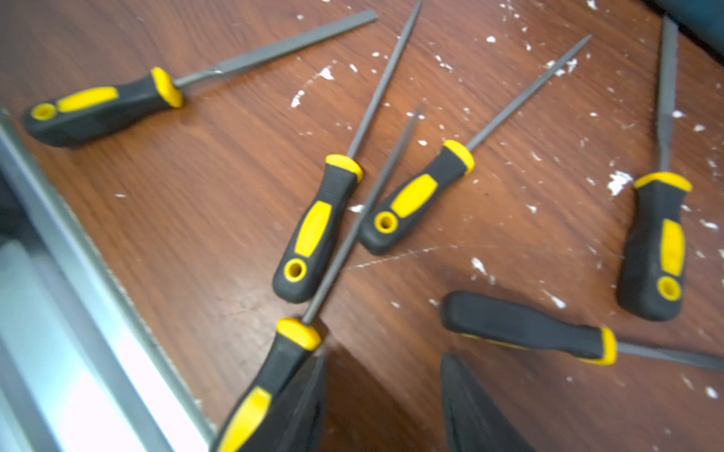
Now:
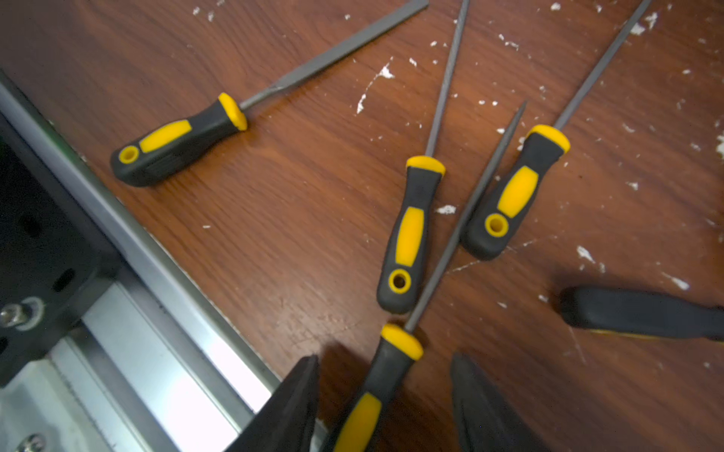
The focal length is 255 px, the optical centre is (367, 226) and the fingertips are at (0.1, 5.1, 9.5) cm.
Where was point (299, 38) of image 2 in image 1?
[250, 29]
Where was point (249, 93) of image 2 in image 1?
[188, 72]
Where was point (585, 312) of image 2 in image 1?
[454, 315]
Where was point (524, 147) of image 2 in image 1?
[434, 158]
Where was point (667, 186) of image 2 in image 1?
[561, 213]
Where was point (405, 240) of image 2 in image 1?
[308, 232]
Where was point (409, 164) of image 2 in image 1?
[327, 161]
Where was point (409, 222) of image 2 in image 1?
[316, 214]
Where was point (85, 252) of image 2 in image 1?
out of view
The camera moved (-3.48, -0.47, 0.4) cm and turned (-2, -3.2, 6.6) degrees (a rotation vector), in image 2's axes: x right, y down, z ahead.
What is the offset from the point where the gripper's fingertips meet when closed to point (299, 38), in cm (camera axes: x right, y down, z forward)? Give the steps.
Same point in image 1: (250, 29)
Lens distortion: small
Corrected for the turn = (250, 29) rotated by (2, 3.2, -6.6) degrees = (242, 34)
Parallax in x = 242 - 299 = -57 px
Pixels from centre = 242 - 367 = -125 px
Depth = (focal length * move right - pixels from centre * move ahead) / parallax = (255 * (-3.48) - (-125) * 0.4) / (-57) = (-887.4 - (-50)) / (-57) = -837.4 / (-57) = 14.7 cm
Right of the camera ~ -3.9 cm
Down from the camera ~ -10.2 cm
From the fingertips = (right, down, depth) - fingertips = (-3.9, -10.2, 14.7) - (0.1, 5.1, 9.5) = (-4.0, -15.3, 5.2) cm
Between the fingers? no
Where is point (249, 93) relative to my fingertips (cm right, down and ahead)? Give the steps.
Same point in image 1: (188, 72)
Lens distortion: small
Corrected for the turn = (188, 72) rotated by (2, 3.2, -6.6) degrees = (189, 86)
Parallax in x = 189 - 249 = -60 px
Pixels from centre = 189 - 367 = -178 px
Depth = (focal length * move right - pixels from centre * move ahead) / parallax = (255 * (-3.48) - (-178) * 0.4) / (-60) = (-887.4 - (-71.2)) / (-60) = -816.2 / (-60) = 13.6 cm
Right of the camera ~ -6.3 cm
Down from the camera ~ -6.7 cm
From the fingertips = (right, down, depth) - fingertips = (-6.3, -6.7, 13.6) - (0.1, 5.1, 9.5) = (-6.4, -11.8, 4.1) cm
Between the fingers? no
